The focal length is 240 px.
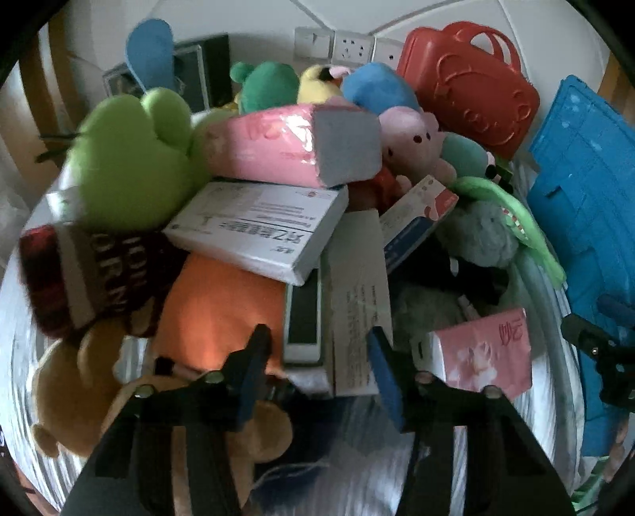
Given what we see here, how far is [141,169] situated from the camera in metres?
0.120

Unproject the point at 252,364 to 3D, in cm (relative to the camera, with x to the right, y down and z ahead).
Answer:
(-2.5, 3.7, 8.5)

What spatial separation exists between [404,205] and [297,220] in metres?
0.109

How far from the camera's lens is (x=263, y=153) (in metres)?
0.126

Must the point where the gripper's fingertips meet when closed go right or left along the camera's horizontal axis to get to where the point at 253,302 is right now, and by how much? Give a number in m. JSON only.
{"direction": "left", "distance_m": 0.034}

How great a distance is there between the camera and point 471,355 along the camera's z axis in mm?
148

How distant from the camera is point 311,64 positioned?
36.1 cm

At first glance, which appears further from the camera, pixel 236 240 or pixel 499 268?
pixel 499 268

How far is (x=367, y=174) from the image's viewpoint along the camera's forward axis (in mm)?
152

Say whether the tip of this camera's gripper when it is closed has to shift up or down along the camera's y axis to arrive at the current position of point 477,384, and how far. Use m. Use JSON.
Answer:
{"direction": "down", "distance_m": 0.053}

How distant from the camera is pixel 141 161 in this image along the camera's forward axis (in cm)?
11.8

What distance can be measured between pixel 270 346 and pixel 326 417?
10.1 cm

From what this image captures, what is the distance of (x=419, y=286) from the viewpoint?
0.745 ft

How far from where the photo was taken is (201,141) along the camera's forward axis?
14.7 cm

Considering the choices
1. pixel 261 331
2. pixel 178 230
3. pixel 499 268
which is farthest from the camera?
pixel 499 268

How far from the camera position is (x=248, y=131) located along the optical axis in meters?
0.122

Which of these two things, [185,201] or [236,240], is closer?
[236,240]

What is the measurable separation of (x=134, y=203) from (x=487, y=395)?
8.22 inches

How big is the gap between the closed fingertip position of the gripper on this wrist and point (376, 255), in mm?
68

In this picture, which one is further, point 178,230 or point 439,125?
point 439,125

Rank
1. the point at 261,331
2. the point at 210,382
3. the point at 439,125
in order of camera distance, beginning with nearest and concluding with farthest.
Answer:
the point at 210,382 < the point at 261,331 < the point at 439,125

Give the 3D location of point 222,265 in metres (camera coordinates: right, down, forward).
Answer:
(-0.058, -0.001, 0.140)

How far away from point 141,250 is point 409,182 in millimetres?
222

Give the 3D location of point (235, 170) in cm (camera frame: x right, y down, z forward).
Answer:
(-5.4, -6.5, 14.8)

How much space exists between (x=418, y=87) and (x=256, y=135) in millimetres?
328

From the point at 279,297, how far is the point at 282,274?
22 millimetres

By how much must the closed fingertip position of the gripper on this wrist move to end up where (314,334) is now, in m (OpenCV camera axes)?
(-0.001, -0.005, -0.025)
